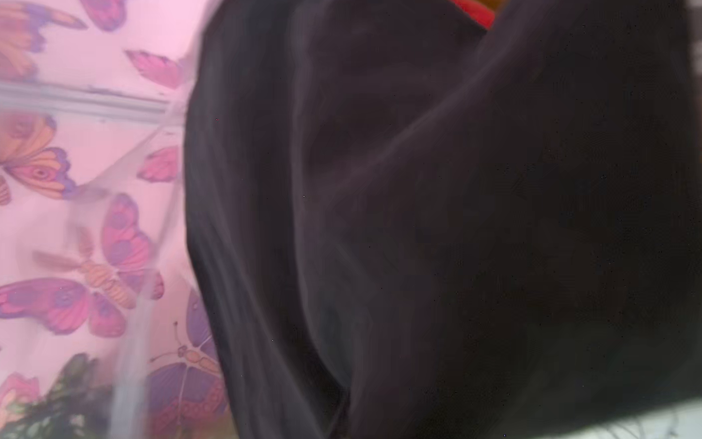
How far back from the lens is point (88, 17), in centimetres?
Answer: About 46.3cm.
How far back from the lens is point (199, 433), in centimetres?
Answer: About 49.2cm.
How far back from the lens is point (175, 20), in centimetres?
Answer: About 47.3cm.
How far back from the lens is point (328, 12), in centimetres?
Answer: About 13.8cm.
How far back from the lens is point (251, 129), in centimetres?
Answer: About 17.6cm.
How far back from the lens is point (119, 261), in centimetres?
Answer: About 59.0cm.
